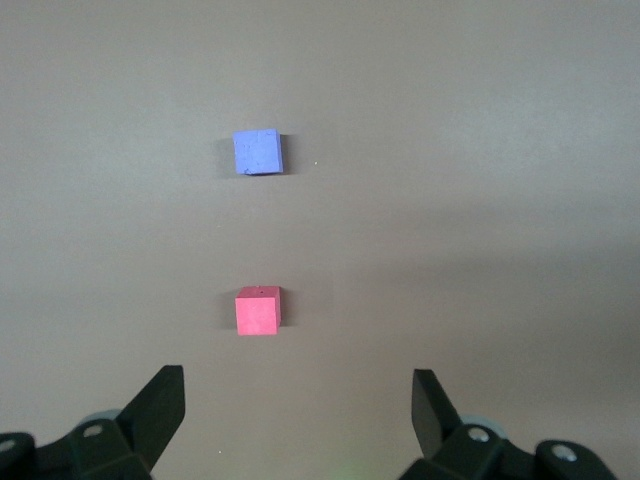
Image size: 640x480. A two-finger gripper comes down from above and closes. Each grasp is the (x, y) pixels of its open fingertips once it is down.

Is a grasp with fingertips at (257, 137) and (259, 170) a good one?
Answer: No

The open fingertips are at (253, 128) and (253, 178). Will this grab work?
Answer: Yes

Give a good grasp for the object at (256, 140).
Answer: [[232, 154], [288, 151]]

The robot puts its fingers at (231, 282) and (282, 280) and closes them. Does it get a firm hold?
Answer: No

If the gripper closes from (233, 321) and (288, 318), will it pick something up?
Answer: Yes

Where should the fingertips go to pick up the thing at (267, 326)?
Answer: [[233, 309], [284, 308]]

